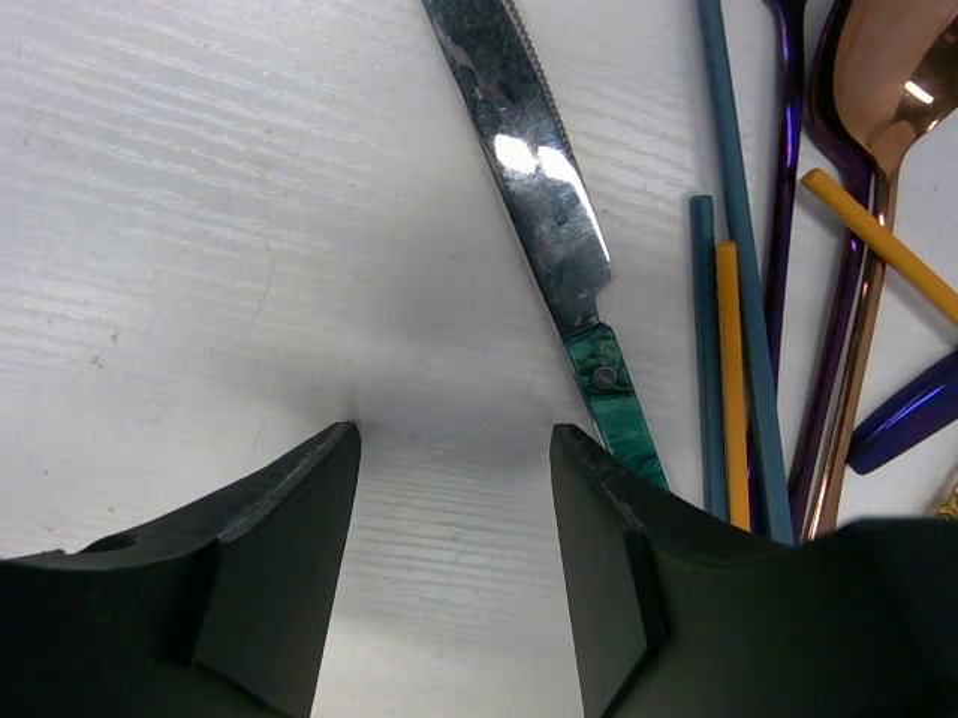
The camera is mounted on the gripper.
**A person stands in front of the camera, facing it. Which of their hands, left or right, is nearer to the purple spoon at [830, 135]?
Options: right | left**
left

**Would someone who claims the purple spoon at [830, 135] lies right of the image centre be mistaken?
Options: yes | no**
no

